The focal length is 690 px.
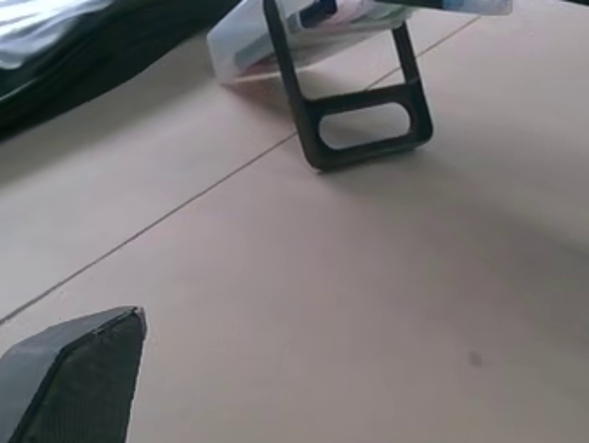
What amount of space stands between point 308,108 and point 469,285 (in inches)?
5.22

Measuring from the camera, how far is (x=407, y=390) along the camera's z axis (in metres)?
0.23

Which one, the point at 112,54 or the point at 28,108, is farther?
the point at 112,54

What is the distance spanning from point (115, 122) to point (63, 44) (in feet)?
0.16

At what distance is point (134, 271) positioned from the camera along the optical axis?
28.3 centimetres

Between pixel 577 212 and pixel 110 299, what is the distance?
231mm

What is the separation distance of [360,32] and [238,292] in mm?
165

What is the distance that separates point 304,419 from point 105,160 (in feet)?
0.64

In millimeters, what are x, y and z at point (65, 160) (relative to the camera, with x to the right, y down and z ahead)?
(-116, -30, 354)

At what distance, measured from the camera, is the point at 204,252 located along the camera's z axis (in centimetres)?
29.8

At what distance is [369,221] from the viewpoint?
12.89 inches

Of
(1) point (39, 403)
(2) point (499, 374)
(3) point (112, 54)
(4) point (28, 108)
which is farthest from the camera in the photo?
(3) point (112, 54)

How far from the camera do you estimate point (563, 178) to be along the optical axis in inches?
14.67

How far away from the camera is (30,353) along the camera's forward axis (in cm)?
7.6

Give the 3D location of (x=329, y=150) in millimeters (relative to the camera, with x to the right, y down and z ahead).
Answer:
(18, -36, 365)

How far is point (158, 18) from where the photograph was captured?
1.493 feet

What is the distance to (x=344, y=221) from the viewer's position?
32.6 cm

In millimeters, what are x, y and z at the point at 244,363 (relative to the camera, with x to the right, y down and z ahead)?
(-18, 51, 240)

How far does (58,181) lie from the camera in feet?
1.11

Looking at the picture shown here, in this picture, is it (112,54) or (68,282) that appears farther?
(112,54)

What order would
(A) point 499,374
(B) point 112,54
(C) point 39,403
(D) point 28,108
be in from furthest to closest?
1. (B) point 112,54
2. (D) point 28,108
3. (A) point 499,374
4. (C) point 39,403

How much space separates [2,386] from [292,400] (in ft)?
0.54

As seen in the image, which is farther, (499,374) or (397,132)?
(397,132)
